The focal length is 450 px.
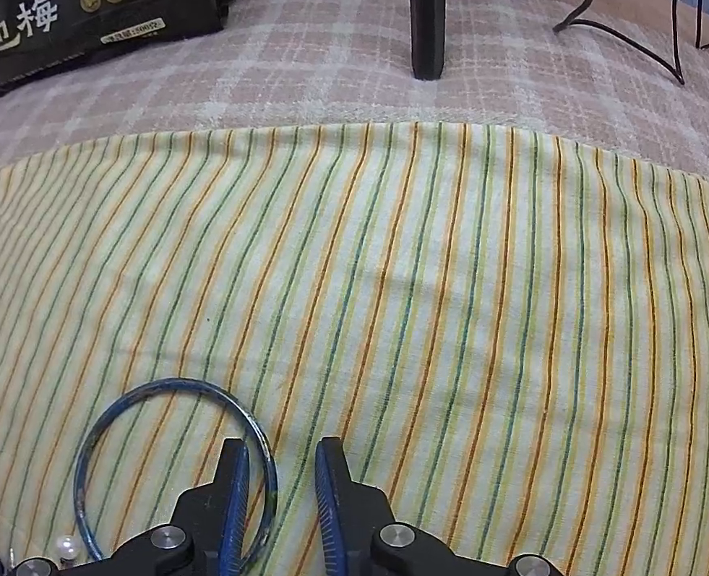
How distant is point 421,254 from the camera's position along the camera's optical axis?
0.142 metres

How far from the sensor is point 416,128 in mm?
165

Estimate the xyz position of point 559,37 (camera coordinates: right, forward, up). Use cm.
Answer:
(12.4, 21.0, 14.6)

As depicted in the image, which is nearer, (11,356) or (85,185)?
(11,356)

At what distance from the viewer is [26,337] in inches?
5.57

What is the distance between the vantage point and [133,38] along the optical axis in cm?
23.5

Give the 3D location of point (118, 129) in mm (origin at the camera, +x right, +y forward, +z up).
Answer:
(-117, 196, 85)

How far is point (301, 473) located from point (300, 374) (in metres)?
0.029

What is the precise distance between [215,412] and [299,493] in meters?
0.035

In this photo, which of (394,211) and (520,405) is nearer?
(520,405)

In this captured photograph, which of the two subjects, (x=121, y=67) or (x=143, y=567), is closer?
(x=143, y=567)

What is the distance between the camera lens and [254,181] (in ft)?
0.542

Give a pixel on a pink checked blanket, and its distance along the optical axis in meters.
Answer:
(291, 67), 0.205 meters

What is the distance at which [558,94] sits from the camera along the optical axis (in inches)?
7.22

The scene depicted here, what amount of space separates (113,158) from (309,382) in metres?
0.145

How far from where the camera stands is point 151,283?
0.147m

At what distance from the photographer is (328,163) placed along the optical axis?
0.165m

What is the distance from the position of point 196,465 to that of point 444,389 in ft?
0.247
